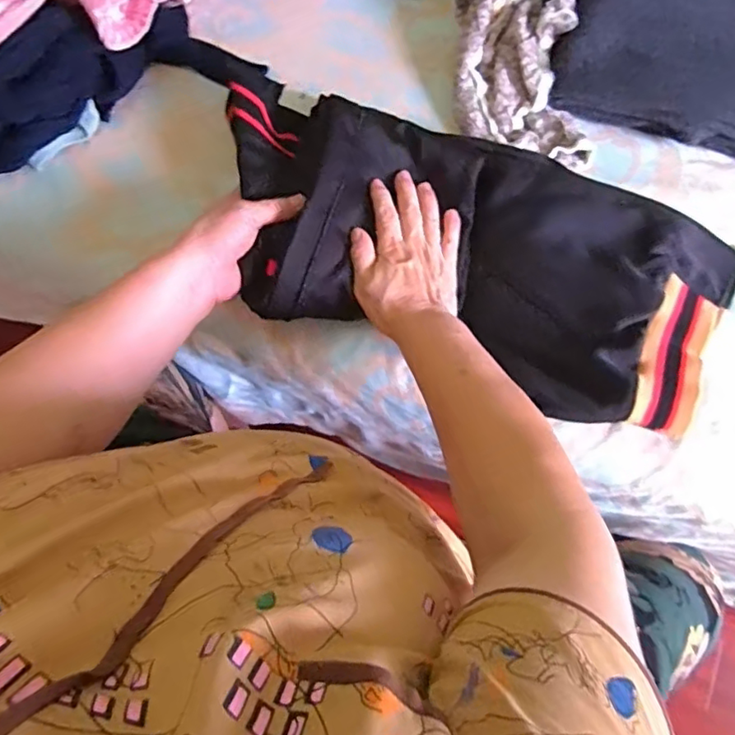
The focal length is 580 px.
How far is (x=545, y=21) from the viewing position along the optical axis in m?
0.561

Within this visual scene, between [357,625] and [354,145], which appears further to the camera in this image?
[354,145]

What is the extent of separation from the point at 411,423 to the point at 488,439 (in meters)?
0.223

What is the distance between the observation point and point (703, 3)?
0.559m

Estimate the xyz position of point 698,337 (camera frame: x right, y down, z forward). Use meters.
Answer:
(0.304, -0.028, 0.509)

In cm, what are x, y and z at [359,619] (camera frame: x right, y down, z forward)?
(-0.3, 10.2, 24.0)

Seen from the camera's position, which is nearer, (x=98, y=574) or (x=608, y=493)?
(x=98, y=574)

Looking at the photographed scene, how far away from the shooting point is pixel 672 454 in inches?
20.56

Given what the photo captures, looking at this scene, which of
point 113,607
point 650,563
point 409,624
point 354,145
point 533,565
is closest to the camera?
point 113,607

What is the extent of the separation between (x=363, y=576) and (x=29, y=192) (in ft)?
1.922

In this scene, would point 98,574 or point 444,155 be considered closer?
point 98,574

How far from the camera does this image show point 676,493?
52.7 cm

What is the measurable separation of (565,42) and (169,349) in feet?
1.632

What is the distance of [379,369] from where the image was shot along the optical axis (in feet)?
1.885

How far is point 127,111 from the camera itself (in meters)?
0.644

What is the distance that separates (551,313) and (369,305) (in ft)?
0.567

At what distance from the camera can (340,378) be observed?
1.945 feet

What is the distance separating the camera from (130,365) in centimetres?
46.4

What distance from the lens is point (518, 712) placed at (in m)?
0.201

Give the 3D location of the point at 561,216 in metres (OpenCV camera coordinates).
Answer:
(0.189, -0.146, 0.541)

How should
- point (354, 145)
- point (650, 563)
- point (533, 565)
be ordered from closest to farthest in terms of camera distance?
point (533, 565) < point (354, 145) < point (650, 563)

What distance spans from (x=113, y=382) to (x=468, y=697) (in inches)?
13.85

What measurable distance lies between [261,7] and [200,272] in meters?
0.384
